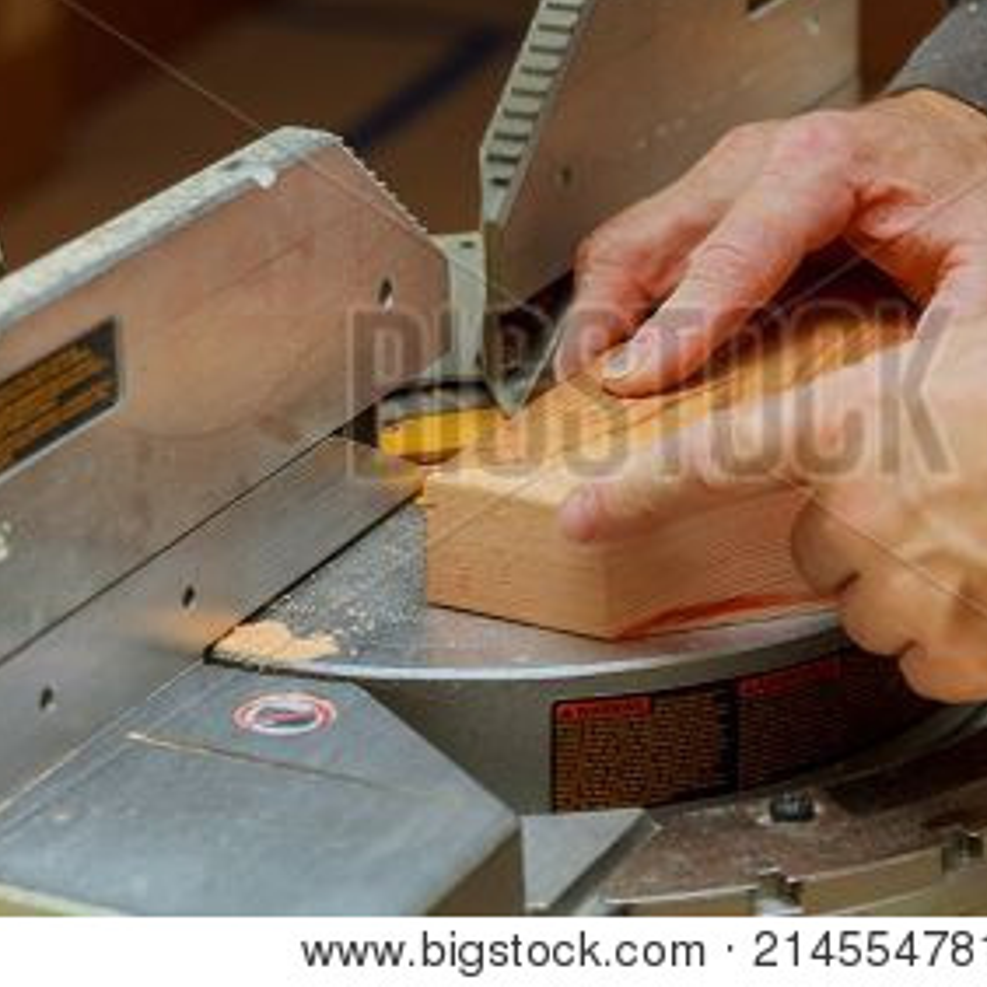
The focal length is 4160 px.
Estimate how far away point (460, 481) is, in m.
1.262
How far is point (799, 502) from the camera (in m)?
1.265
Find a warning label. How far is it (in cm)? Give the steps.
Location: (722, 733)
Opposite edges: (554, 768), (932, 705)
Apparent size = √((932 − 554)² + (768 − 705)²) = 383 px
Real size ≈ 11.5 cm
Depth = focal length × real size / apparent size = 4160 × 11.5 / 383 = 124.9 cm
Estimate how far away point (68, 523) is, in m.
1.183
